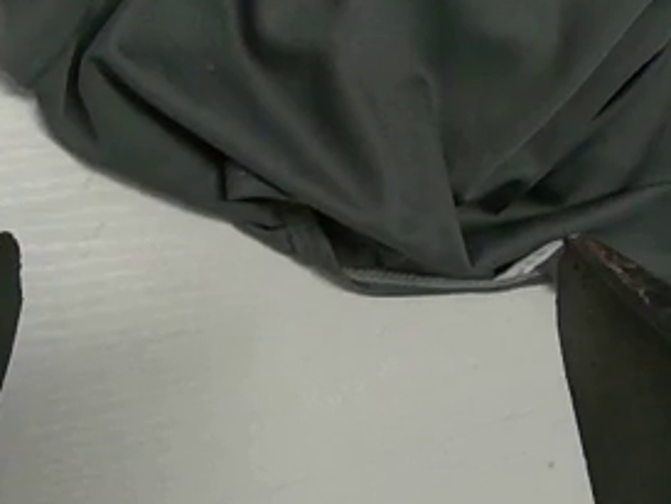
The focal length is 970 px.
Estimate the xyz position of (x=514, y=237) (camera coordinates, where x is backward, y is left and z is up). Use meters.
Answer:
(-0.367, -0.068, 0.006)

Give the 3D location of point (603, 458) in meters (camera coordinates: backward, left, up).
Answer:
(-0.129, -0.035, -0.026)

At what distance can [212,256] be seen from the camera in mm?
322

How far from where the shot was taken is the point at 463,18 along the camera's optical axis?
1.053 feet

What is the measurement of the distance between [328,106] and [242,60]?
0.03 meters

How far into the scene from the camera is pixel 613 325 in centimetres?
12.3

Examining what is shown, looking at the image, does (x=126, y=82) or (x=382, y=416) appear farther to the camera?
(x=382, y=416)

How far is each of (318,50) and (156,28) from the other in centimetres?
5.1

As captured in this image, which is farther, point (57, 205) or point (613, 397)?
point (57, 205)

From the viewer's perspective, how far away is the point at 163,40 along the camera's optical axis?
0.941 feet

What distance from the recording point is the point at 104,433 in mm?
312

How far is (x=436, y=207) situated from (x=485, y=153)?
3.1 centimetres

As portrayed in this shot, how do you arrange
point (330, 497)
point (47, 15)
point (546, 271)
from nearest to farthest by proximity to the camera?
point (47, 15), point (330, 497), point (546, 271)

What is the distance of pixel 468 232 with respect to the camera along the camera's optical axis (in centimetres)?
36.2

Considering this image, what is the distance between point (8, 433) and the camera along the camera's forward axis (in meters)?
0.30

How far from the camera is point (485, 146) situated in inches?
13.38

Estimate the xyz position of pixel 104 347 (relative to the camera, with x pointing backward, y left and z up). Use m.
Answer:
(-0.307, 0.073, -0.030)

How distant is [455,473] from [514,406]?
37 mm

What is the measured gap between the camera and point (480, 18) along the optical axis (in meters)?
0.32

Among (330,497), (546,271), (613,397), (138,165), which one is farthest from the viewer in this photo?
(546,271)

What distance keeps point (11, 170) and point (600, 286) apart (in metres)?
0.21

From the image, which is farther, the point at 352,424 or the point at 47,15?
the point at 352,424

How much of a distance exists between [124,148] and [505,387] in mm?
192
